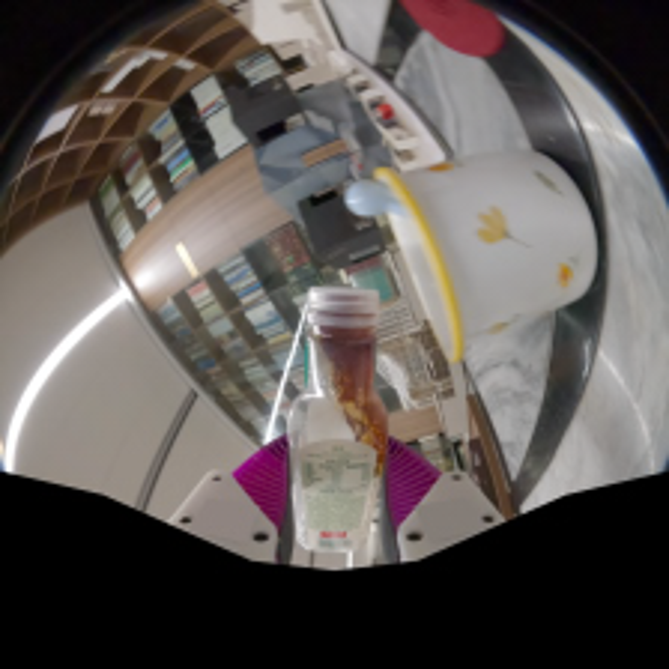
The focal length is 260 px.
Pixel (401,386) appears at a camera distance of 631 millimetres.
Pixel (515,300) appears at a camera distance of 79 millimetres.
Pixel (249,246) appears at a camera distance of 1985 millimetres.
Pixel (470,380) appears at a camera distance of 550 millimetres.
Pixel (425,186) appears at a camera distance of 75 millimetres.
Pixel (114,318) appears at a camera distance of 2056 millimetres.
